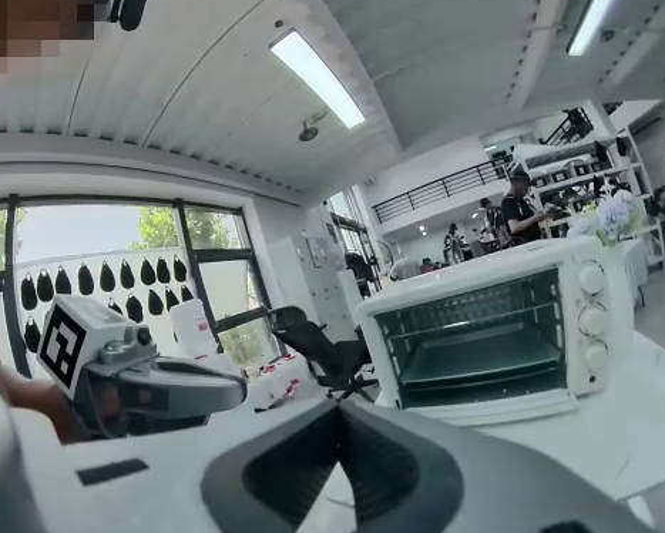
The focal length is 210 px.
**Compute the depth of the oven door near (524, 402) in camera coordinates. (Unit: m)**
~0.239 m

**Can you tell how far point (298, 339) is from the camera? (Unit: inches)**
~57.5 in

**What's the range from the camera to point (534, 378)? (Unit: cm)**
~26.1 cm

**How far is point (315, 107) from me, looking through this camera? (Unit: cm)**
~206.3 cm

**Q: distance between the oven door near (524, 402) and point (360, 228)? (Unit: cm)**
~499.5 cm

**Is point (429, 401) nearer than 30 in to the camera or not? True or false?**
true

